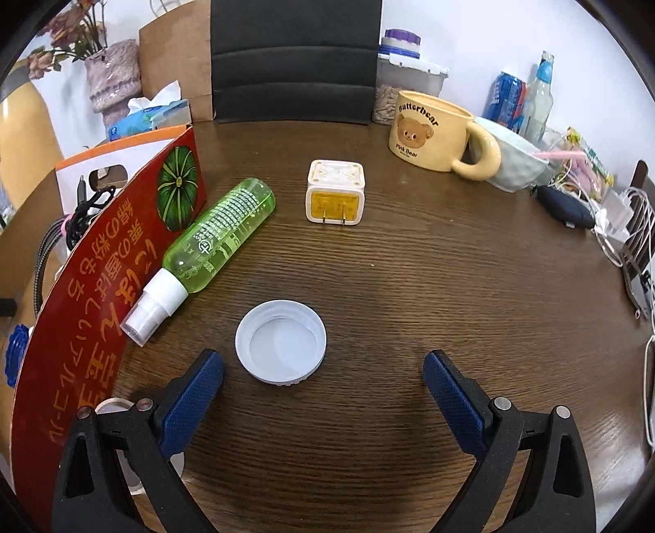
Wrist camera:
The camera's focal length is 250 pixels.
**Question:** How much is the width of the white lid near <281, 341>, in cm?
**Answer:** Roughly 4.3cm.

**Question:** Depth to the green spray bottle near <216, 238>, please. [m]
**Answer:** Roughly 0.133m.

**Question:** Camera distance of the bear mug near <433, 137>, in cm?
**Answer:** Roughly 21.9cm.

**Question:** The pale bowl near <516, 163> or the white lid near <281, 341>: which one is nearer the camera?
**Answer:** The white lid.

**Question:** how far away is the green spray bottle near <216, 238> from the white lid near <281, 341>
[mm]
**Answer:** Roughly 68mm.

